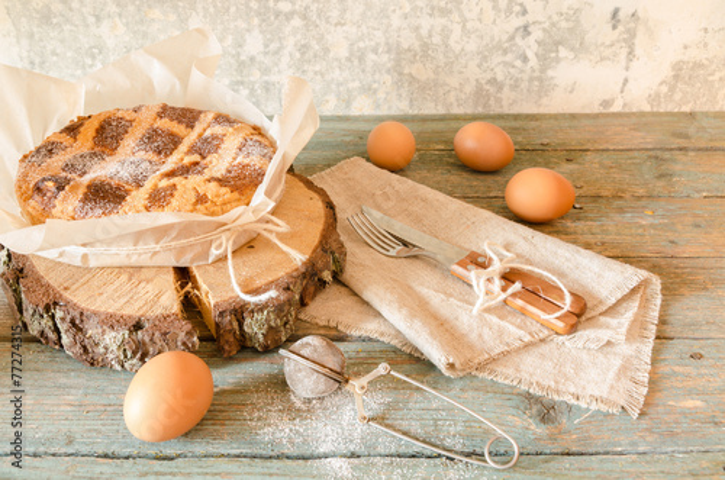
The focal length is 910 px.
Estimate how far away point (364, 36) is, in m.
0.877
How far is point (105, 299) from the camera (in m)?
0.588
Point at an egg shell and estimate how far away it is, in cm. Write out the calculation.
Location: (168, 396)
Edge pixels: (132, 432), (202, 360)
Span in the image = sqrt((202 - 132)^2 + (432 - 360)^2) = 100 px
Real span ≈ 5.9 cm
Depth = focal length * real span / span in the image = 910 * 5.9 / 100 = 53.7 cm
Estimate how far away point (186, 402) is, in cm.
53.9
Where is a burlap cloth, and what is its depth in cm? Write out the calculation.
Location: (496, 329)
Edge pixels: (313, 179), (650, 364)
Span in the image = sqrt((650 - 313)^2 + (364 - 179)^2) = 384 px
Real span ≈ 26.6 cm
Depth = focal length * real span / span in the image = 910 * 26.6 / 384 = 63.0 cm
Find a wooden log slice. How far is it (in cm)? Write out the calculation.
Location: (273, 273)
Edge pixels: (216, 341), (331, 200)
Span in the image = sqrt((331 - 216)^2 + (341 - 200)^2) = 182 px
Real span ≈ 12.2 cm
Depth = focal length * real span / span in the image = 910 * 12.2 / 182 = 61.0 cm
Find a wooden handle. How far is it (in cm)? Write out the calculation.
Location: (522, 296)
Edge pixels: (460, 260), (576, 327)
Span in the image = sqrt((576 - 460)^2 + (327 - 260)^2) = 134 px
Real span ≈ 9.1 cm
Depth = focal length * real span / span in the image = 910 * 9.1 / 134 = 61.8 cm
